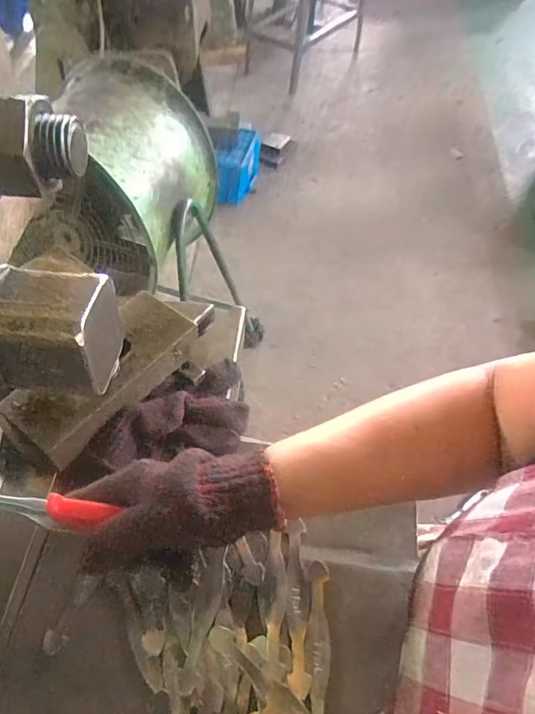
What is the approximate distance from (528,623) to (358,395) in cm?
140.7

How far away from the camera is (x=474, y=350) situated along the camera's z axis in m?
1.773

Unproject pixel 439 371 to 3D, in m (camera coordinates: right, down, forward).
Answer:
(0.543, 0.075, 1.730)

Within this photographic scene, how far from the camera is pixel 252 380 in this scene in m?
1.581

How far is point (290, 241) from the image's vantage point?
2041 millimetres

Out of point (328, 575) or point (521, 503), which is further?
point (328, 575)

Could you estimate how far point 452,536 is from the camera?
0.302 metres

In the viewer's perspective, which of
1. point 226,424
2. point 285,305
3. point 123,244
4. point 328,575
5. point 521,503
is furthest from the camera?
point 285,305

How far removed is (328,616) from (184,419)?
0.736 ft

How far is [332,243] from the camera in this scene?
2.076 m

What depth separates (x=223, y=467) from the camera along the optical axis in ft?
1.041

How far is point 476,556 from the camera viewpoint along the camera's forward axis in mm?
268

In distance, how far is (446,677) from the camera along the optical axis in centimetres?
24.6

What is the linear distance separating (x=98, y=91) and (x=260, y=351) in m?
0.850

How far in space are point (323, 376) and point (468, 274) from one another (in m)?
0.687

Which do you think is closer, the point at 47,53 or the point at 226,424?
the point at 226,424

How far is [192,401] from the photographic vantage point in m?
0.488

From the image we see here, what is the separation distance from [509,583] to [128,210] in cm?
92.3

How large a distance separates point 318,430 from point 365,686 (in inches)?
7.61

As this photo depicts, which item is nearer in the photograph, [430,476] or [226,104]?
[430,476]

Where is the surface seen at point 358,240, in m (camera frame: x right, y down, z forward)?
(0.328, -0.418, 2.101)

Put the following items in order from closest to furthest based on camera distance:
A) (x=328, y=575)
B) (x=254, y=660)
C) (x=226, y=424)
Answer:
(x=254, y=660) < (x=328, y=575) < (x=226, y=424)

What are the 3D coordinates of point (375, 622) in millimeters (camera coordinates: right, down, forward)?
(84, 213, 371)
